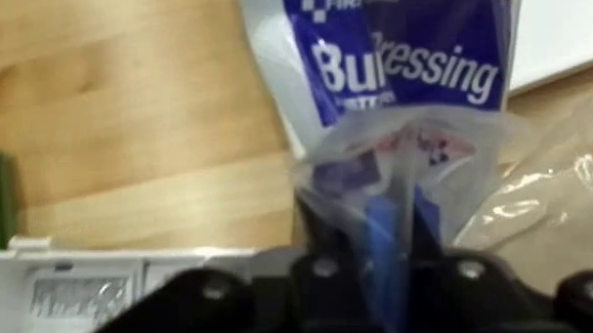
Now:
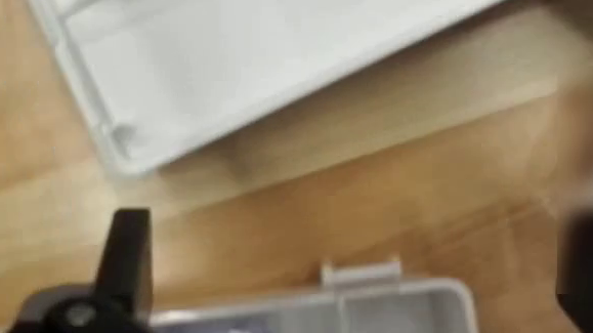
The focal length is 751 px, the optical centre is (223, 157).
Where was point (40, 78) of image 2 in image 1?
[245, 95]
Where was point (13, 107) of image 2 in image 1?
[224, 113]
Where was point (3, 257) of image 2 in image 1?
[202, 216]
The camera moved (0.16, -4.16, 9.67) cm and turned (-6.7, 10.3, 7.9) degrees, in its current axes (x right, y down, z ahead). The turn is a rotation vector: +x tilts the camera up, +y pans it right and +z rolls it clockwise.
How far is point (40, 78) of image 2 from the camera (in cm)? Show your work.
In image 1: (245, 95)
Lens distortion: small
Without the rotation = (245, 95) rotated by (6.7, -10.3, -7.9) degrees = (93, 11)
Shift in y = 11 - 78 = -67 px
Pixels from centre = 11 - 157 = -146 px
Depth = (focal length · move down - pixels from centre · move ahead) / shift = (751 · (-4.16) - (-146) · 9.67) / (-67) = (-3124.16 - (-1411.82)) / (-67) = -1712.34 / (-67) = 25.6 cm
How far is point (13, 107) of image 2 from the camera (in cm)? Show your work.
In image 1: (224, 113)
Lens distortion: small
Without the rotation = (224, 113) rotated by (6.7, -10.3, -7.9) degrees = (74, 32)
Shift in y = 32 - 107 = -75 px
Pixels from centre = 32 - 157 = -125 px
Depth = (focal length · move down - pixels from centre · move ahead) / shift = (751 · (-4.16) - (-125) · 9.67) / (-75) = (-3124.16 - (-1208.75)) / (-75) = -1915.41 / (-75) = 25.5 cm
